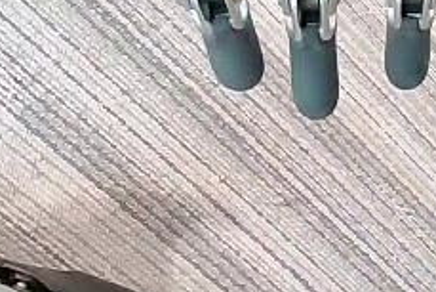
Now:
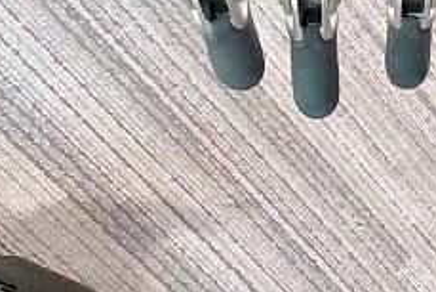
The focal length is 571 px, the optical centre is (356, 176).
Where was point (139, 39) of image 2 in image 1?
[177, 40]
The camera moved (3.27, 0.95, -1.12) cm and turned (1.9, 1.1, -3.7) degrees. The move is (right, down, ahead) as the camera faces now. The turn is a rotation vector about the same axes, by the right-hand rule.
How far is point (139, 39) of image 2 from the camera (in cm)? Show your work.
In image 1: (177, 40)
Lens distortion: small
Without the rotation = (177, 40) rotated by (-1.9, -1.1, 3.7) degrees = (175, 48)
Parallax in x = 175 − 139 = 36 px
Pixels from centre = 175 − 356 = -181 px
Depth = (focal length × move right − pixels from centre × move ahead) ÷ parallax = (571 × 3.27 − (-181) × (-1.12)) ÷ 36 = (1867.17 − 202.72) ÷ 36 = 1664.45 ÷ 36 = 46.2 cm
